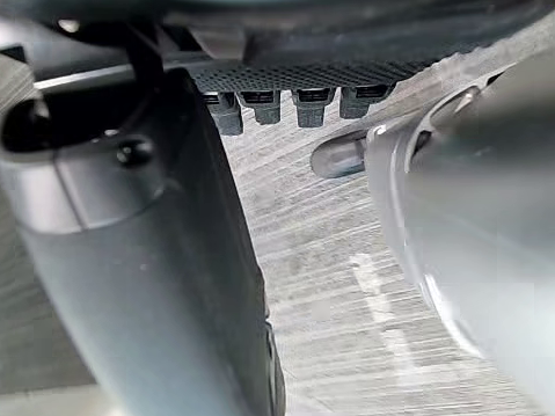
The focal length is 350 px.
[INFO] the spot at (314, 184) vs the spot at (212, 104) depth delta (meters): 0.55
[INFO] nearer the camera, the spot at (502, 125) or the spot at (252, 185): spot at (502, 125)
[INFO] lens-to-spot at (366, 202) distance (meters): 0.63
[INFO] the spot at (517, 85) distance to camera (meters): 0.09
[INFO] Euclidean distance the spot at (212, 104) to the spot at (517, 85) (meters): 0.08
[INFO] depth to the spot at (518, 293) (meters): 0.07
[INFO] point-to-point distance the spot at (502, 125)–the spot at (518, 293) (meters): 0.04
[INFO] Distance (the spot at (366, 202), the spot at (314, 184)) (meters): 0.10
